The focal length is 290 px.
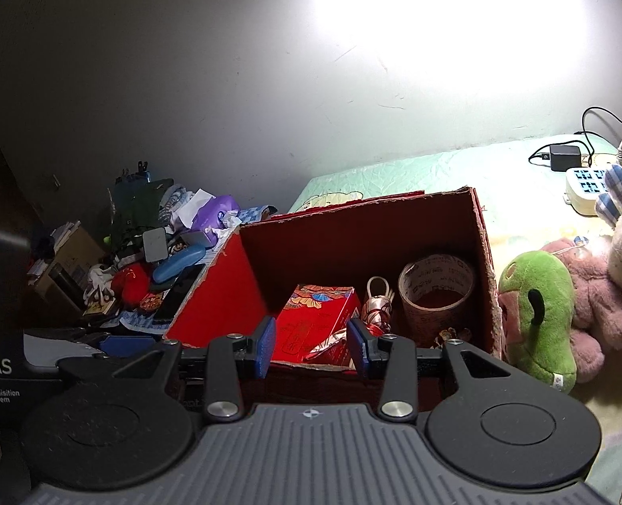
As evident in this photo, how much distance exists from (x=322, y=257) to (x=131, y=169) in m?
0.94

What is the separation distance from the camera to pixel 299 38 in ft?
1.71

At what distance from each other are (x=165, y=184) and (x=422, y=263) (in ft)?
2.37

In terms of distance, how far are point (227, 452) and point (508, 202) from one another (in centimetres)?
49.4

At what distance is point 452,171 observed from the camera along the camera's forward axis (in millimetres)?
522

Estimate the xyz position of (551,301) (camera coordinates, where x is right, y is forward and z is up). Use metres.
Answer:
(0.184, 0.172, -0.038)

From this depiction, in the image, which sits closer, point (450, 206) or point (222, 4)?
point (450, 206)

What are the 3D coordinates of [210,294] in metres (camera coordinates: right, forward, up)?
(-0.115, 0.327, -0.049)

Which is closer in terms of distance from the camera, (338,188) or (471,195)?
(471,195)

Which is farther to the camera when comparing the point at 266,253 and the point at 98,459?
the point at 266,253

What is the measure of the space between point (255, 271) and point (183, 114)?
60.2 cm

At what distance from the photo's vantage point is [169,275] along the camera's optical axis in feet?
2.16

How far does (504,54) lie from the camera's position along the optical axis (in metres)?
0.40

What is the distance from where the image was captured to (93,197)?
1.15m

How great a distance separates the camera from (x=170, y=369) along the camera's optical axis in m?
0.07

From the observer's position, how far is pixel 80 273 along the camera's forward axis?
944 mm

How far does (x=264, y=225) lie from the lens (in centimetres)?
36.5

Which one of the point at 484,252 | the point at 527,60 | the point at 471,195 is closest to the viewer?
the point at 484,252

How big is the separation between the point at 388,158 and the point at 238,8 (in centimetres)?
50.7

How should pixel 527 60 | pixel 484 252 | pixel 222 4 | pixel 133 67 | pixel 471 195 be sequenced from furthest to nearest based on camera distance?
1. pixel 133 67
2. pixel 222 4
3. pixel 527 60
4. pixel 471 195
5. pixel 484 252

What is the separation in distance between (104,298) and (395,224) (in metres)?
0.80

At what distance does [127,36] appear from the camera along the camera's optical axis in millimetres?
578

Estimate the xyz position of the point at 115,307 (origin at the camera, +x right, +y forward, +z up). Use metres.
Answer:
(-0.531, 0.678, -0.150)
